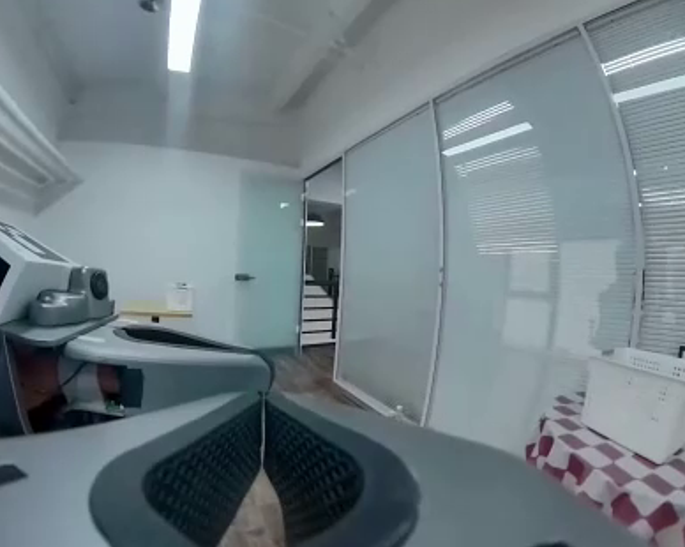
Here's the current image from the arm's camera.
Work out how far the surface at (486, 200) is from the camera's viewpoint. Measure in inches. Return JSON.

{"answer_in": 61.8}

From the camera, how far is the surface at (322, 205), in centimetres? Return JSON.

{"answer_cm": 338.0}

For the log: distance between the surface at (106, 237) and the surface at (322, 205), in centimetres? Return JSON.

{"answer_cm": 269.4}

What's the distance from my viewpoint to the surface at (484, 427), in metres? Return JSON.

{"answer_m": 1.489}

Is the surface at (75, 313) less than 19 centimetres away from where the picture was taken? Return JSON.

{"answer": true}

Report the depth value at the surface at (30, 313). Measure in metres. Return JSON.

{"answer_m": 0.074}

